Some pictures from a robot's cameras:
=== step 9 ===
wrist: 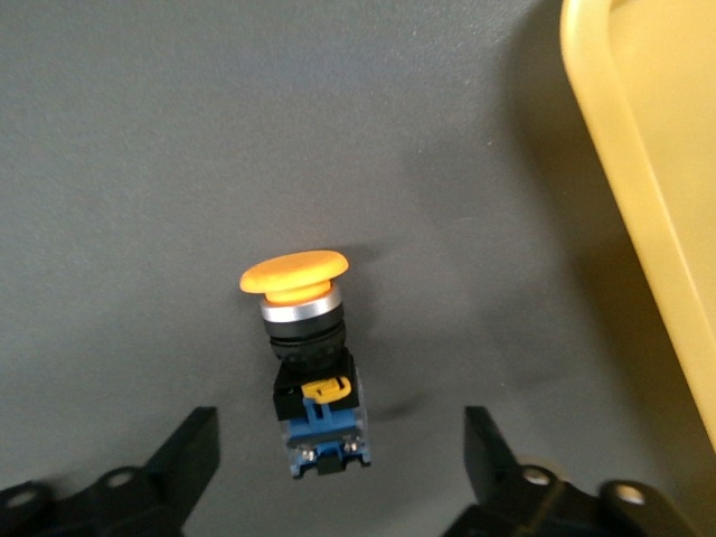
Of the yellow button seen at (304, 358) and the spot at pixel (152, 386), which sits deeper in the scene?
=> The spot at pixel (152, 386).
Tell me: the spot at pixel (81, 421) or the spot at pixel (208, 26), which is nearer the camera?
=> The spot at pixel (208, 26).
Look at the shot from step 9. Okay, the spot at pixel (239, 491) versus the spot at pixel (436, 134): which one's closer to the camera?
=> The spot at pixel (436, 134).
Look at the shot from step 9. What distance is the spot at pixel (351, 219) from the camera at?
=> 17.4 centimetres.
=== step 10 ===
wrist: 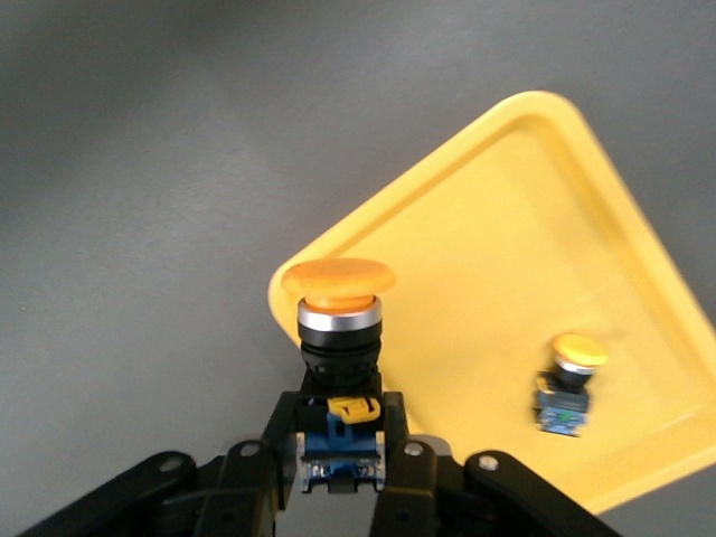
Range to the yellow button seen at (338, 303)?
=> 14.0 centimetres.
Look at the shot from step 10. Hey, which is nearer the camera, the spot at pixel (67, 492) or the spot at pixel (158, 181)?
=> The spot at pixel (158, 181).
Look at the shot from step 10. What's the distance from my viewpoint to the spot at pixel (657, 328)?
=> 34.8 centimetres.
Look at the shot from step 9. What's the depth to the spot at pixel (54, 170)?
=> 16.4 centimetres.
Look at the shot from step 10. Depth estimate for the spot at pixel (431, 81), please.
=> 31.6 centimetres.
